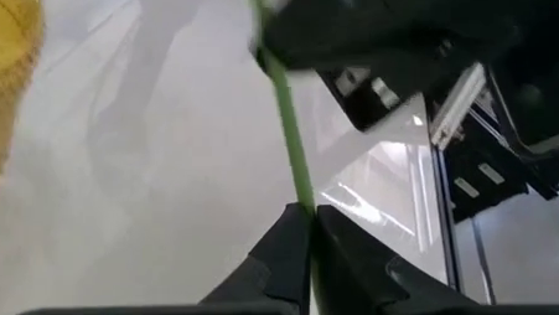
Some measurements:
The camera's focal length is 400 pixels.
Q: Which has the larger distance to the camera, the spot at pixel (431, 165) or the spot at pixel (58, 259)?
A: spot at pixel (431, 165)
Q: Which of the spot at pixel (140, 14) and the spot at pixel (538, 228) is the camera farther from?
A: spot at pixel (538, 228)
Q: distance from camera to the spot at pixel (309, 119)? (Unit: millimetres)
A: 329
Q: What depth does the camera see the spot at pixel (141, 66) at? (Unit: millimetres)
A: 249
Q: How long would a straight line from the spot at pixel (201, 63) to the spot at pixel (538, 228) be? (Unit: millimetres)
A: 3143
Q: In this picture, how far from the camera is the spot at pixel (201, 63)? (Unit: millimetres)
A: 285
